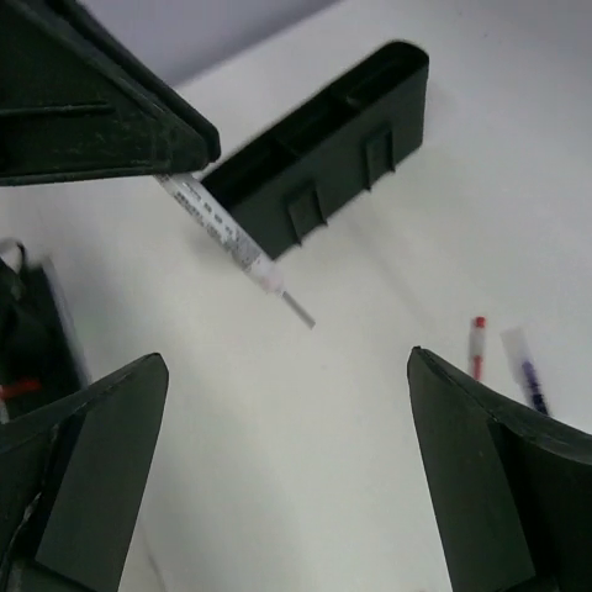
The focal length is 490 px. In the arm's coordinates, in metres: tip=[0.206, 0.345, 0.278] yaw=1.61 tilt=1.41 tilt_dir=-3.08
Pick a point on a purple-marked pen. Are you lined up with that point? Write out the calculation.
Purple-marked pen: at (526, 374)
Going straight down, the gripper lands at: (353, 493)
Error right in the image ≈ 0.140 m
Error up in the image ≈ 0.083 m
Image right, in the arm's axes = (cos(yaw), sin(yaw)) = (cos(1.61), sin(1.61)) = (-0.039, 0.999)
Image up, in the arm's axes = (-sin(yaw), cos(yaw)) = (-0.999, -0.039)
Move = error right · image right + error up · image up = 0.140 · (-0.039, 0.999) + 0.083 · (-0.999, -0.039) = (-0.088, 0.137) m
Goal = tip + move = (0.206, 0.345) + (-0.088, 0.137) = (0.118, 0.482) m
Distance to move = √((-0.088)² + 0.137²) = 0.163 m
Lined up (within 0.02 m)? 0.163 ≥ 0.02, so no
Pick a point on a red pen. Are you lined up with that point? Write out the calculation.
Red pen: at (476, 347)
Going straight down, the gripper lands at: (353, 493)
Error right in the image ≈ 0.107 m
Error up in the image ≈ 0.109 m
Image right, in the arm's axes = (cos(yaw), sin(yaw)) = (cos(1.61), sin(1.61)) = (-0.039, 0.999)
Image up, in the arm's axes = (-sin(yaw), cos(yaw)) = (-0.999, -0.039)
Move = error right · image right + error up · image up = 0.107 · (-0.039, 0.999) + 0.109 · (-0.999, -0.039) = (-0.113, 0.103) m
Goal = tip + move = (0.206, 0.345) + (-0.113, 0.103) = (0.093, 0.448) m
Distance to move = √((-0.113)² + 0.103²) = 0.153 m
Lined up (within 0.02 m)? 0.153 ≥ 0.02, so no
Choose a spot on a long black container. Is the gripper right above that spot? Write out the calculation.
Long black container: at (326, 147)
Going straight down, the gripper lands at: (353, 493)
Error right in the image ≈ 0.001 m
Error up in the image ≈ 0.253 m
Image right, in the arm's axes = (cos(yaw), sin(yaw)) = (cos(1.61), sin(1.61)) = (-0.039, 0.999)
Image up, in the arm's axes = (-sin(yaw), cos(yaw)) = (-0.999, -0.039)
Move = error right · image right + error up · image up = 0.001 · (-0.039, 0.999) + 0.253 · (-0.999, -0.039) = (-0.253, -0.009) m
Goal = tip + move = (0.206, 0.345) + (-0.253, -0.009) = (-0.047, 0.336) m
Distance to move = √((-0.253)² + (-0.009)²) = 0.253 m
Lined up (within 0.02 m)? 0.253 ≥ 0.02, so no
